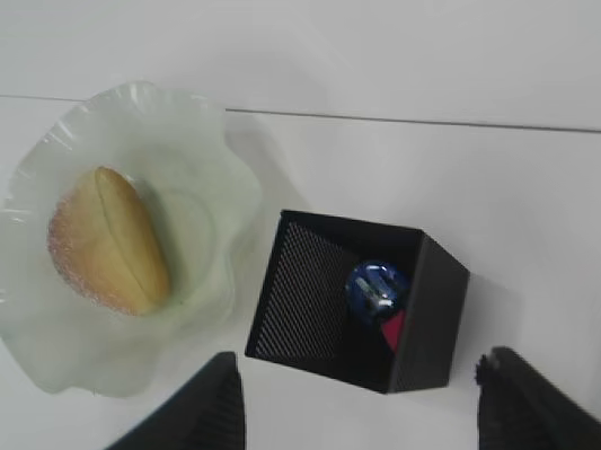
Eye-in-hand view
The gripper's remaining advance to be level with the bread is 24 centimetres.
